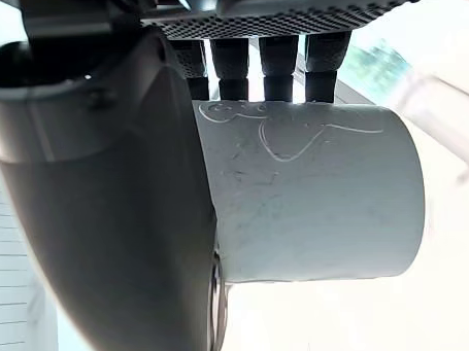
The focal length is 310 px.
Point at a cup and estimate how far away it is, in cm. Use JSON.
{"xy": [312, 191], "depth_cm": 9.6}
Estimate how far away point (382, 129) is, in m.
0.110
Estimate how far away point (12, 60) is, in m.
0.047
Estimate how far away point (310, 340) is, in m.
1.005
